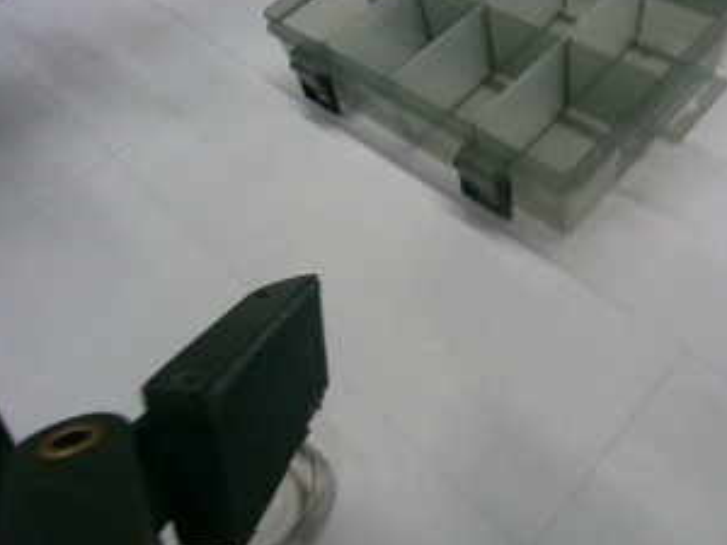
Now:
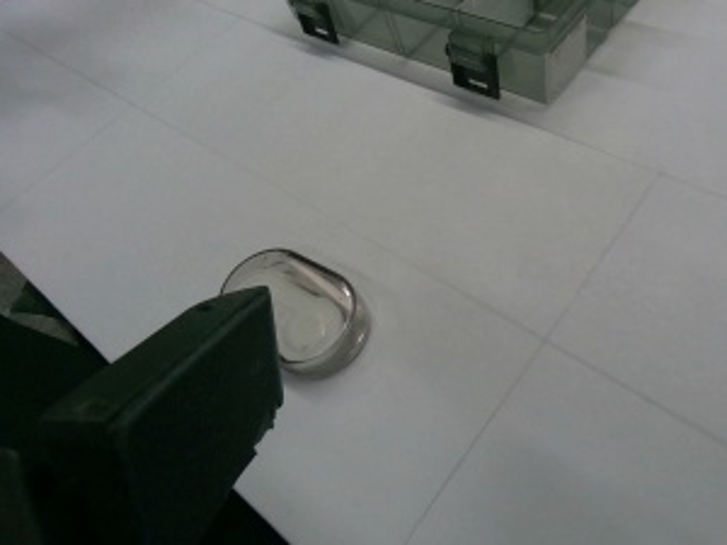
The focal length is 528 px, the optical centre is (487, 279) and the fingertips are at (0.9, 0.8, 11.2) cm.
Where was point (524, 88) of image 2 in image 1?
[540, 209]
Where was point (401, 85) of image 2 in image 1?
[403, 179]
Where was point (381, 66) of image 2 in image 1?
[384, 149]
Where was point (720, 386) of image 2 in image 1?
out of view
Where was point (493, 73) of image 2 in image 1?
[505, 198]
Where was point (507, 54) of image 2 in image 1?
[525, 182]
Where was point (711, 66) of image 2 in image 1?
out of view
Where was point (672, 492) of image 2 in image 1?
out of view
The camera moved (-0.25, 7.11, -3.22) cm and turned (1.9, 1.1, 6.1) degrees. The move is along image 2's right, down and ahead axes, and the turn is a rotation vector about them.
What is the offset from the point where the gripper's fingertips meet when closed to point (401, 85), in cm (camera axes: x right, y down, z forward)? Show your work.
In image 1: (403, 179)
Lens distortion: small
Corrected for the turn = (403, 179) rotated by (-1.9, -1.1, -6.1) degrees = (384, 207)
Disparity in y = 207 - 85 = 122 px
Pixels from centre = 207 - 279 = -72 px
Depth = (focal length * move down - pixels from centre * move ahead) / disparity = (528 * 7.11 - (-72) * (-3.22)) / 122 = (3754.08 - 231.84) / 122 = 3522.24 / 122 = 28.9 cm
Right of the camera = (x - centre x) * depth / focal length = (401 - 487) * 28.9 / 528 = -4.7 cm
Down from the camera = (y - centre y) * depth / focal length = (85 - 279) * 28.9 / 528 = -10.6 cm
From the fingertips = (right, down, depth) - fingertips = (-4.7, -10.6, 28.9) - (0.9, 0.8, 11.2) = (-5.6, -11.4, 17.7) cm
Between the fingers? no
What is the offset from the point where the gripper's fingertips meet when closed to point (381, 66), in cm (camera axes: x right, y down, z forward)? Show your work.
In image 1: (384, 149)
Lens distortion: small
Corrected for the turn = (384, 149) rotated by (-1.9, -1.1, -6.1) degrees = (362, 179)
Disparity in y = 179 - 66 = 113 px
Pixels from centre = 179 - 279 = -100 px
Depth = (focal length * move down - pixels from centre * move ahead) / disparity = (528 * 7.11 - (-100) * (-3.22)) / 113 = (3754.08 - 322) / 113 = 3432.08 / 113 = 30.4 cm
Right of the camera = (x - centre x) * depth / focal length = (381 - 487) * 30.4 / 528 = -6.1 cm
Down from the camera = (y - centre y) * depth / focal length = (66 - 279) * 30.4 / 528 = -12.3 cm
From the fingertips = (right, down, depth) - fingertips = (-6.1, -12.3, 30.4) - (0.9, 0.8, 11.2) = (-7.0, -13.1, 19.2) cm
Between the fingers? no
